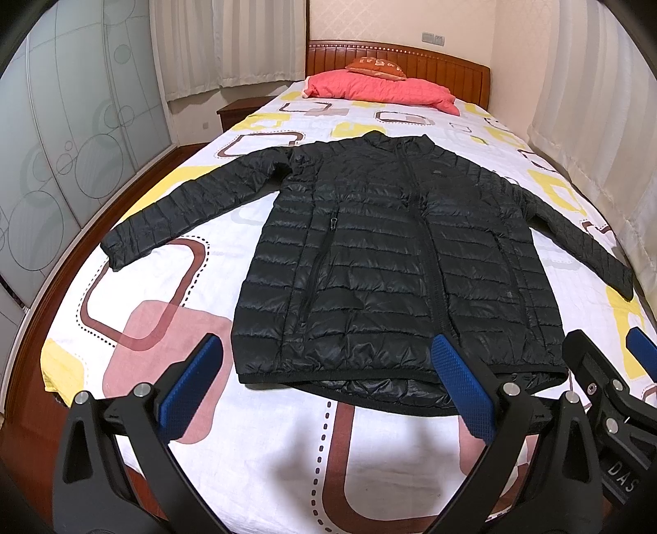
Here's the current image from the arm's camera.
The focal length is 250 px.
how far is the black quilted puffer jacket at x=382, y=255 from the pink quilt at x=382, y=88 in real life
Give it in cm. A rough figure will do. I'd say 123 cm.
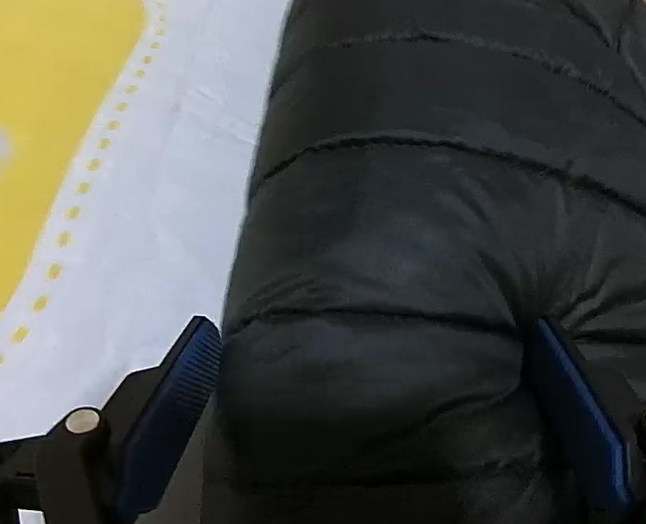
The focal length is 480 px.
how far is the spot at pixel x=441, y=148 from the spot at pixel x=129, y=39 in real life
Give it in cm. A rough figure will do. I'd say 15 cm.
